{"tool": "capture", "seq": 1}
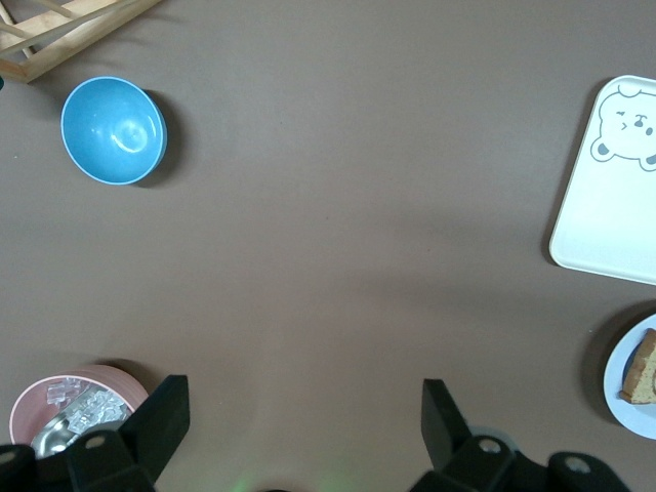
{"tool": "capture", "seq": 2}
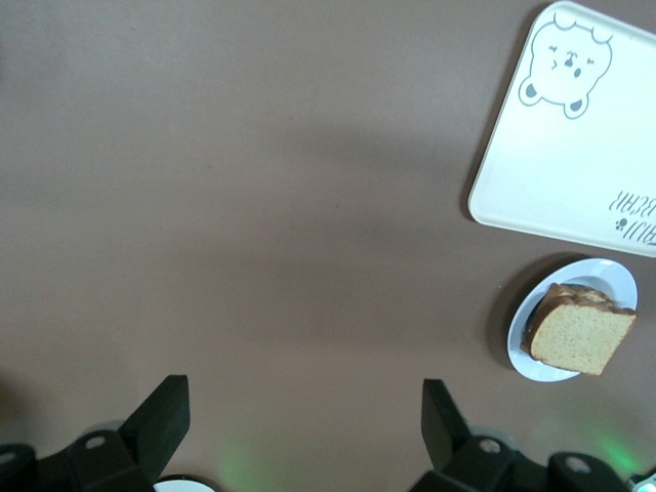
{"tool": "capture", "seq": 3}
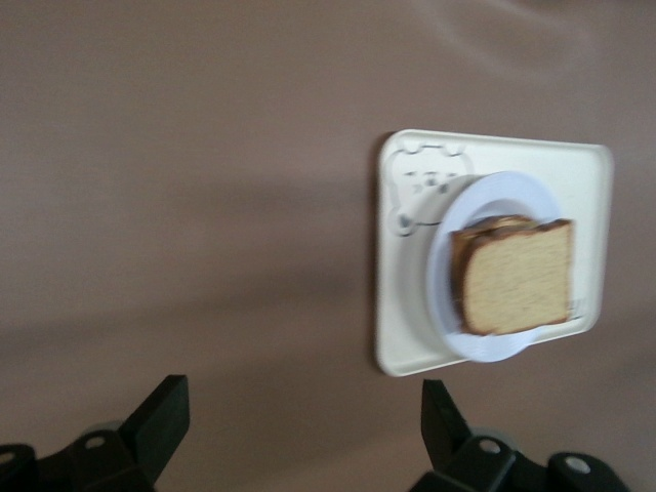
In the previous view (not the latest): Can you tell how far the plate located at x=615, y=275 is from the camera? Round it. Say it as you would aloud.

fifty-eight centimetres

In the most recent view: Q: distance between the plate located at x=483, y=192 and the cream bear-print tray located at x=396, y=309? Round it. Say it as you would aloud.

sixteen centimetres

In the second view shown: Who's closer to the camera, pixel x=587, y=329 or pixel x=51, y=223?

pixel x=51, y=223

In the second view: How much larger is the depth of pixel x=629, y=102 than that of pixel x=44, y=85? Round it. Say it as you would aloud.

thirteen centimetres

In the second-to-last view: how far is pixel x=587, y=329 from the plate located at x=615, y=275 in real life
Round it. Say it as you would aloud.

ten centimetres

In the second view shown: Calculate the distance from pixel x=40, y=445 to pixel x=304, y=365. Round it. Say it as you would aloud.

thirty-seven centimetres

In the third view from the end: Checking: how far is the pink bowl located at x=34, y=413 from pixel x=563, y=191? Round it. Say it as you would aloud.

eighty-five centimetres

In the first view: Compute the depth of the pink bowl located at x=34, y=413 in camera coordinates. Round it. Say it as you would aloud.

sixty centimetres

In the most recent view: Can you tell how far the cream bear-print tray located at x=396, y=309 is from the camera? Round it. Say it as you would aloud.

forty-four centimetres

